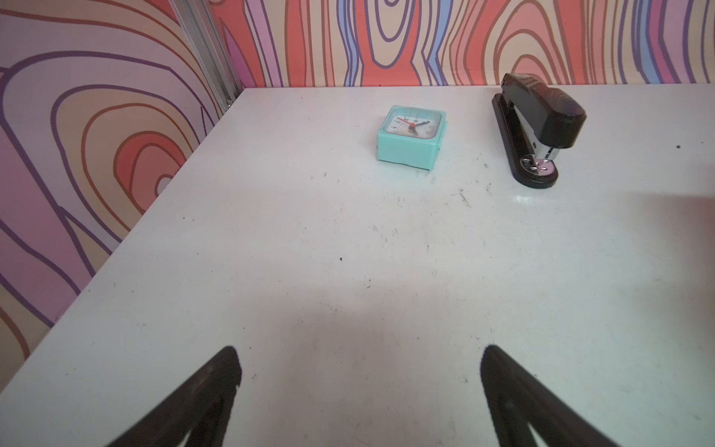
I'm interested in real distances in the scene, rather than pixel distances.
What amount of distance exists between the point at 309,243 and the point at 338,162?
99mm

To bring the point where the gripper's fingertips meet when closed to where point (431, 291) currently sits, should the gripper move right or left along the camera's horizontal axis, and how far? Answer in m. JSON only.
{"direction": "right", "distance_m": 0.052}

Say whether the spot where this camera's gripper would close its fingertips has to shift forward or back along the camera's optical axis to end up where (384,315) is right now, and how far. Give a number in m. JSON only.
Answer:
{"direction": "forward", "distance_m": 0.077}

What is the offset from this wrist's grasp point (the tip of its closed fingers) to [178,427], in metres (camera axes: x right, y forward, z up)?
(-0.046, -0.030, 0.001)

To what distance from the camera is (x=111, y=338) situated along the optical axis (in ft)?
0.57

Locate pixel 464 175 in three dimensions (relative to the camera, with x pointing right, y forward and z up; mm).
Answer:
(103, 245, 40)

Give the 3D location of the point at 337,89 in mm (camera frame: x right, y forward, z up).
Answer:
(-32, 372, 181)

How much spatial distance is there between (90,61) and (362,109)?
11.33 inches

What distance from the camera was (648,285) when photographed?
0.17m

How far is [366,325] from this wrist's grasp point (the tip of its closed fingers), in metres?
0.07

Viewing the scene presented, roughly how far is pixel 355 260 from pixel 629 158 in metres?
0.28

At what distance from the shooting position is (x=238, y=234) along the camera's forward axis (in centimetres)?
22.1

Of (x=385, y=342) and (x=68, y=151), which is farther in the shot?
(x=68, y=151)

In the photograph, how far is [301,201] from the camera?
241 mm

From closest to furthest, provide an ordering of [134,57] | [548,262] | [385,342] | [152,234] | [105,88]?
[385,342], [548,262], [152,234], [105,88], [134,57]

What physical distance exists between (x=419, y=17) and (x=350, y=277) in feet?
1.14

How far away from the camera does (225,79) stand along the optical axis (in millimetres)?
412

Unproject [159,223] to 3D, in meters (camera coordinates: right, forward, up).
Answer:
(-0.188, 0.236, -0.003)

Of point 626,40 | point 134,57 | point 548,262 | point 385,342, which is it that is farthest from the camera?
point 626,40

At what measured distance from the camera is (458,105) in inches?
12.71

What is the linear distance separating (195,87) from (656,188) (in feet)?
1.83

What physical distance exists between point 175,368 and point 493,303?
213 mm

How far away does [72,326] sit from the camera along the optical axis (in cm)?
18.2

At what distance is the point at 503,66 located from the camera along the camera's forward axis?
36.7 cm

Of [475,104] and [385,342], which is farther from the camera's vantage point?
[475,104]

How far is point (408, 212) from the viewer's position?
0.731 feet

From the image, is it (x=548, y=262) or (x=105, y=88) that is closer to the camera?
(x=548, y=262)
